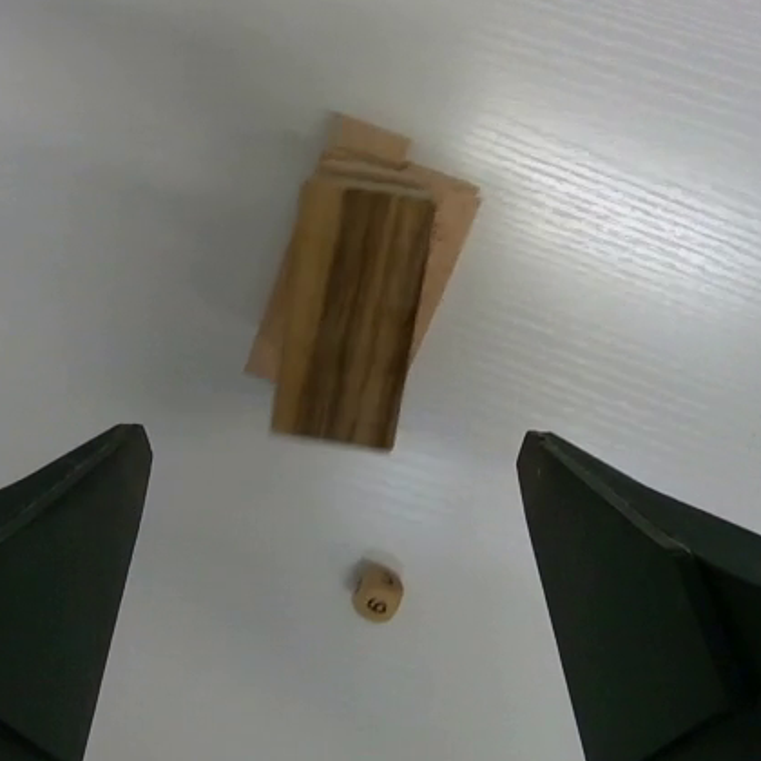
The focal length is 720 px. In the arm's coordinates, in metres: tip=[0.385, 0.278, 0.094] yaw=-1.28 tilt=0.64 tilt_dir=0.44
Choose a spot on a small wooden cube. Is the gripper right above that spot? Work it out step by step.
Small wooden cube: at (377, 597)
Going straight down, the gripper lands at: (337, 420)
Offset right in the image ≈ 0.005 m
Offset up in the image ≈ -0.094 m
Image right, in the arm's axes = (cos(yaw), sin(yaw)) = (cos(-1.28), sin(-1.28)) = (0.287, -0.958)
Image up, in the arm's axes = (-sin(yaw), cos(yaw)) = (0.958, 0.287)
Move = offset right × image right + offset up × image up = 0.005 × (0.287, -0.958) + (-0.094) × (0.958, 0.287) = (-0.089, -0.032) m
Goal = tip + move = (0.385, 0.278) + (-0.089, -0.032) = (0.296, 0.246) m
Distance to move = √((-0.089)² + (-0.032)²) = 0.095 m
Lined up (within 0.02 m)? 0.095 ≥ 0.02, so no
